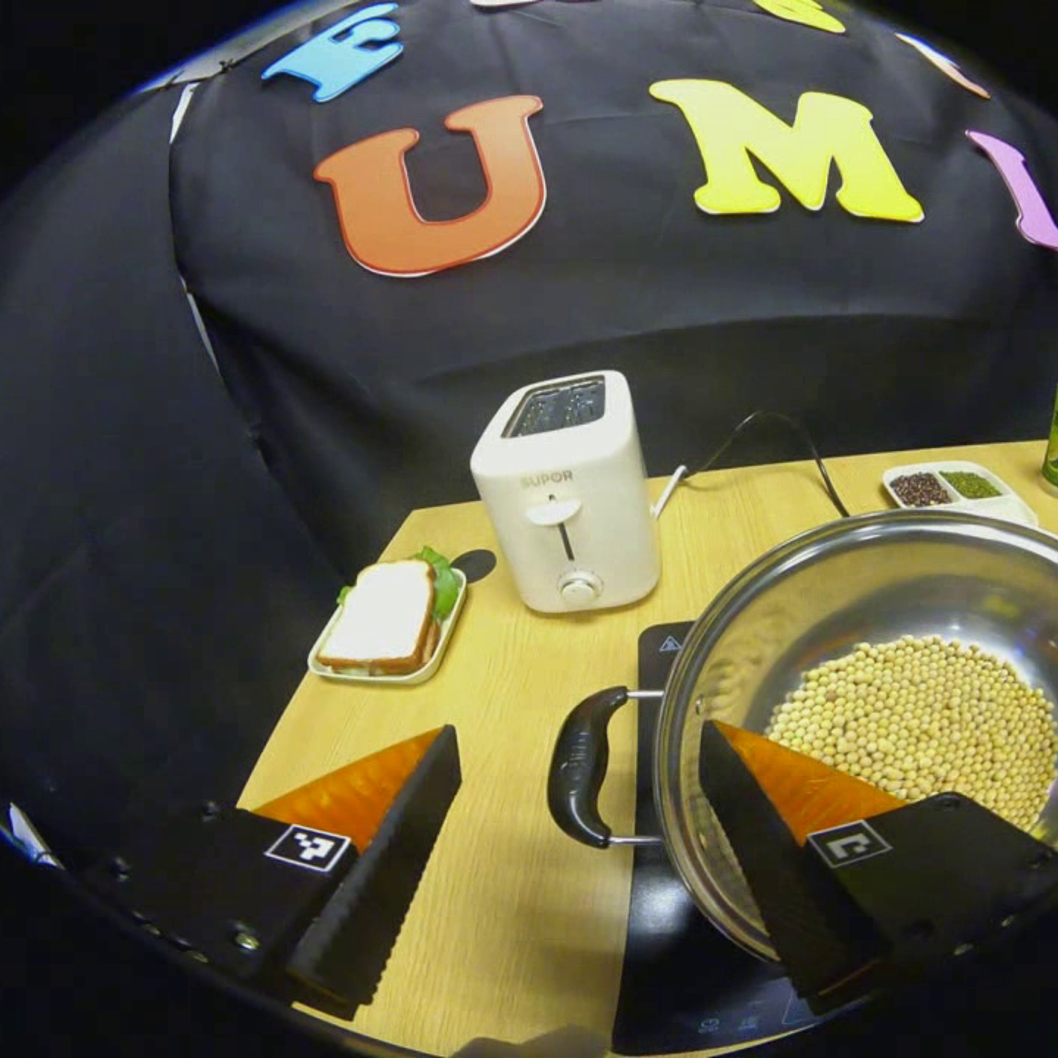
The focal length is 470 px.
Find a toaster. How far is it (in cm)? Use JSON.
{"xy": [569, 492], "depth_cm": 29.6}
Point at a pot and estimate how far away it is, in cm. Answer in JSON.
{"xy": [914, 707], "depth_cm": 18.1}
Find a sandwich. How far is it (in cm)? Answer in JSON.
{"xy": [384, 617], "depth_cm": 33.8}
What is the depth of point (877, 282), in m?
0.415
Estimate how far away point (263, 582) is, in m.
0.536
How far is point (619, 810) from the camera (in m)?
0.207
